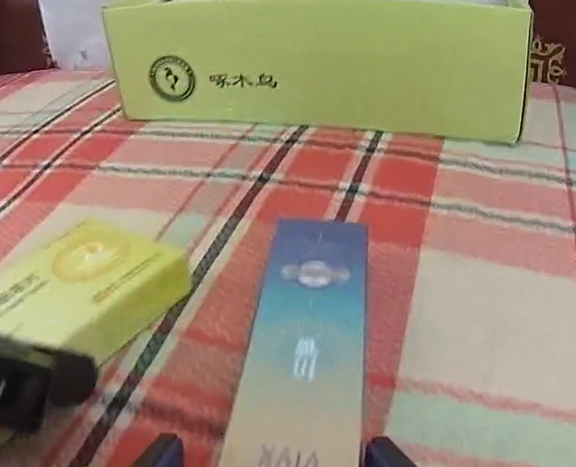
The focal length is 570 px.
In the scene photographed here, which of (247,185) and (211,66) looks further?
(211,66)

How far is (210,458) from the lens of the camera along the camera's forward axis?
0.173m

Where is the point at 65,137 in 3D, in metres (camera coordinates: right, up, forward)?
(-0.162, 0.074, 0.402)

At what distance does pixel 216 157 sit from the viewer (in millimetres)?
351

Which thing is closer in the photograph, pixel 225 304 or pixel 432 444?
pixel 432 444

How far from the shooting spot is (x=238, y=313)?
9.17 inches

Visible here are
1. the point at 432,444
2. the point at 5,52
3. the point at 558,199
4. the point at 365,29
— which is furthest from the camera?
the point at 5,52

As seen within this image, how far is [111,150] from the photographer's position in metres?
0.375

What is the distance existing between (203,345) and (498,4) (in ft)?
1.243

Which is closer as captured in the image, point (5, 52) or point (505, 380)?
point (505, 380)

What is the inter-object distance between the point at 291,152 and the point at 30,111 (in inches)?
10.22

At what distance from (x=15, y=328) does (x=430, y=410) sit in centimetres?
15.5

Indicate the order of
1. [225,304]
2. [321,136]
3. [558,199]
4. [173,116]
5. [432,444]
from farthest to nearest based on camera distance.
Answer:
1. [173,116]
2. [321,136]
3. [558,199]
4. [225,304]
5. [432,444]

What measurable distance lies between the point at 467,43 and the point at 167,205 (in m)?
0.196

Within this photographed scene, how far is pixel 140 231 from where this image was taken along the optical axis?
0.948 ft

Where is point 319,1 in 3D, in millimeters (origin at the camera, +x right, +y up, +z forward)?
(19, 140, 329)

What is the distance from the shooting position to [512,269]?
0.819 ft

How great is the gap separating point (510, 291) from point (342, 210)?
9.6cm

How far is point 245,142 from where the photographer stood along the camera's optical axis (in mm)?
367

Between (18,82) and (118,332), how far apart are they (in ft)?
1.489

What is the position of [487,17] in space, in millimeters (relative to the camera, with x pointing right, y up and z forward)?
(114, 127, 305)

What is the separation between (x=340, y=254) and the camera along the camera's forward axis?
0.712 ft

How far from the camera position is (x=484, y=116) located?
0.340m
